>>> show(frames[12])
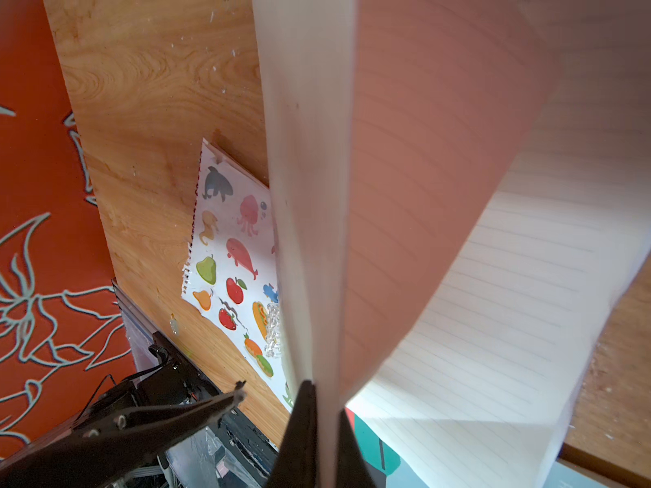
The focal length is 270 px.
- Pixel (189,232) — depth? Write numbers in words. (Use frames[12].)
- Three hundred twenty-one millimetres
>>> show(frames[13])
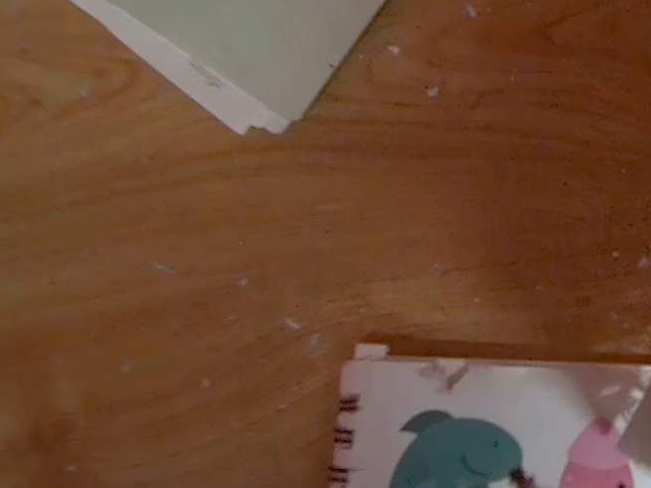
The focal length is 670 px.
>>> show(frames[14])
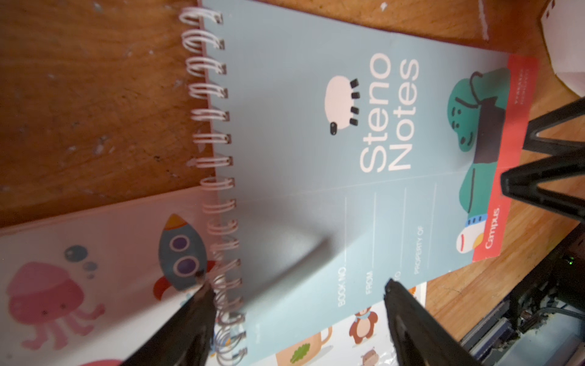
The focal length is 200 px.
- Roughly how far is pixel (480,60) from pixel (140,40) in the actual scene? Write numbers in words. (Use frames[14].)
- One hundred ninety-nine millimetres
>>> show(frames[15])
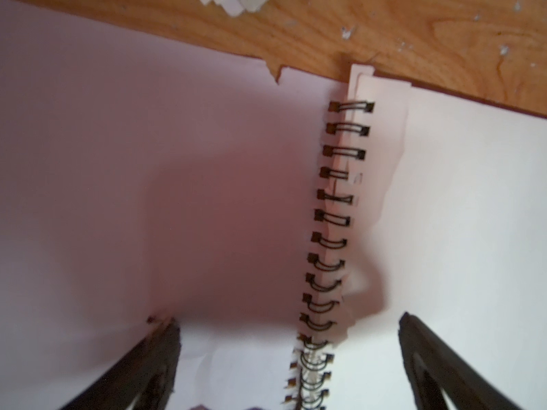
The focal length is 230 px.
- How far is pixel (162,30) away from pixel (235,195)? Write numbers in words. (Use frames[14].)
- Sixty-seven millimetres
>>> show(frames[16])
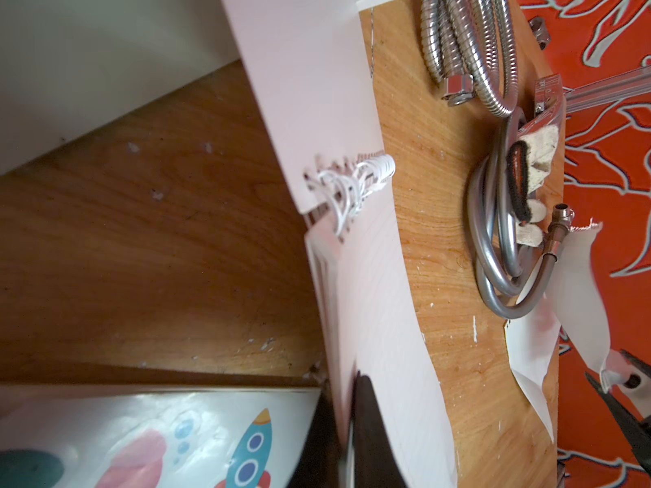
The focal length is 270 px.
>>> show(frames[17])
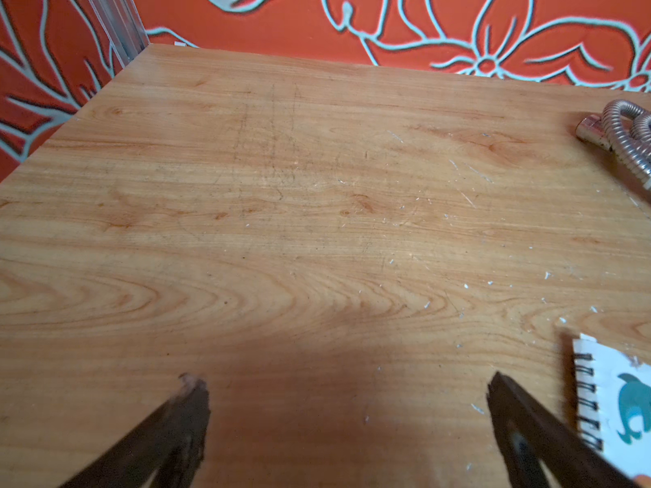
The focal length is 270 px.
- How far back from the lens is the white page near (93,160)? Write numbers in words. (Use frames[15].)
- Eighty-four millimetres
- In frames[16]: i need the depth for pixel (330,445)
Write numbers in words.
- Sixty-seven millimetres
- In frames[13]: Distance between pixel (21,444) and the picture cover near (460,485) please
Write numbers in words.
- One hundred fourteen millimetres
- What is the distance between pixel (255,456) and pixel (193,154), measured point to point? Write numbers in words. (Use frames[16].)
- One hundred thirty-four millimetres
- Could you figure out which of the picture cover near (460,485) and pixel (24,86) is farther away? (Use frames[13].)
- Pixel (24,86)
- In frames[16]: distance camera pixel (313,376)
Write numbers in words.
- One hundred fifty-eight millimetres
